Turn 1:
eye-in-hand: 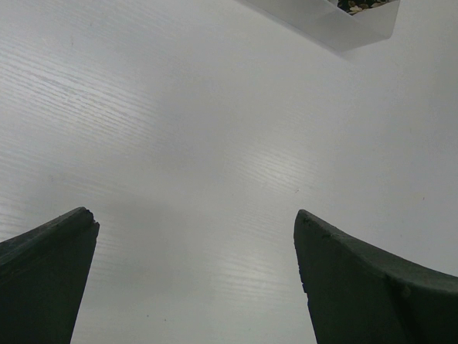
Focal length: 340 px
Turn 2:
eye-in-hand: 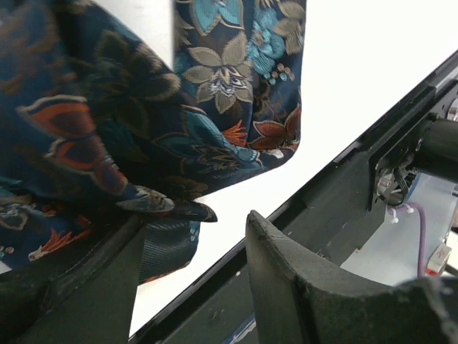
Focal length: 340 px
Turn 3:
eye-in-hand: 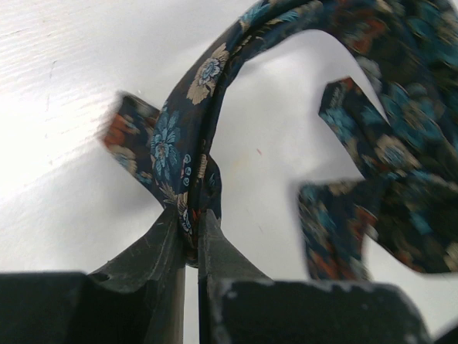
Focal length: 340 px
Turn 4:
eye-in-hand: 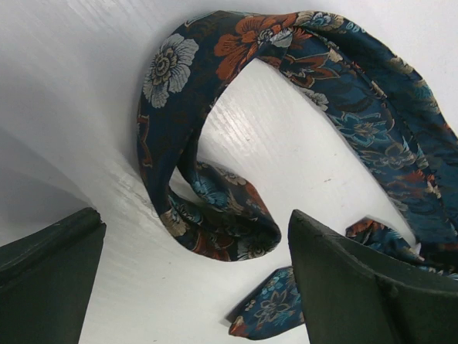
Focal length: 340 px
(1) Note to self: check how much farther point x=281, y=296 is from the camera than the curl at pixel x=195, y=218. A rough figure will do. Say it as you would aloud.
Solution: four inches
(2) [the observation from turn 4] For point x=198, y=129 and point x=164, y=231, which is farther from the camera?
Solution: point x=164, y=231
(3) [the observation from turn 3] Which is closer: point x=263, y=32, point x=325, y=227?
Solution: point x=263, y=32
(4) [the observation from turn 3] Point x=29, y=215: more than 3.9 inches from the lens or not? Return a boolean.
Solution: true
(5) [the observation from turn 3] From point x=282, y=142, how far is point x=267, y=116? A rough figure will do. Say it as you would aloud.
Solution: one inch
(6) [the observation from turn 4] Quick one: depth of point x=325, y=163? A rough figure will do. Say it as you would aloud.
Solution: eight inches
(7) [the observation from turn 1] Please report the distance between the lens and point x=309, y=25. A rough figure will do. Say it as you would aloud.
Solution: thirteen inches
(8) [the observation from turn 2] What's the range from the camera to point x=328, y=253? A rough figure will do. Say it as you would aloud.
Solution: thirteen inches
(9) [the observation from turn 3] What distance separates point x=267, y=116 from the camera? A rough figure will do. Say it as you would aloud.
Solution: eleven inches
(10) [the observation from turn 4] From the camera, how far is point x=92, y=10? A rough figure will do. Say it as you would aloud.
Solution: four inches
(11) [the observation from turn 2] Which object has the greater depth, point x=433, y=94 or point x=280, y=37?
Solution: point x=433, y=94
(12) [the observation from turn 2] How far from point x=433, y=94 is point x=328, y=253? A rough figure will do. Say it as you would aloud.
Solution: eight inches
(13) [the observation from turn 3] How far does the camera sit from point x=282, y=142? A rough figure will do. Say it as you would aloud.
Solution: eleven inches
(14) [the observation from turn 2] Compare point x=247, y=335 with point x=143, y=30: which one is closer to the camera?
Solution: point x=143, y=30
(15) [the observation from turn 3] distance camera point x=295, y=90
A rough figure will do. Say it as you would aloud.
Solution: eleven inches
